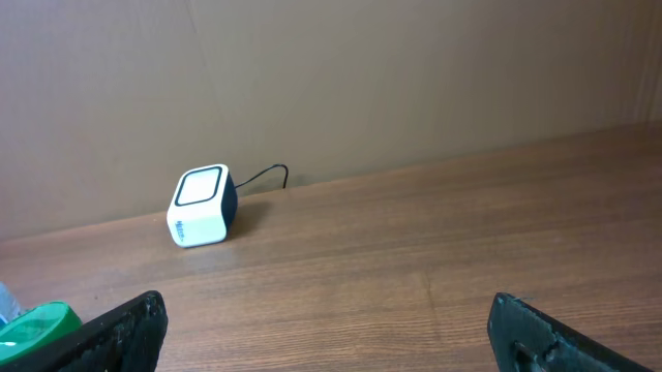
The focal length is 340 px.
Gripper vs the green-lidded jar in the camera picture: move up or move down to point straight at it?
down
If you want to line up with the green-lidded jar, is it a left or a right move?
left
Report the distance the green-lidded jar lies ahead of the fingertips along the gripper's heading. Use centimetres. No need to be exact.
14
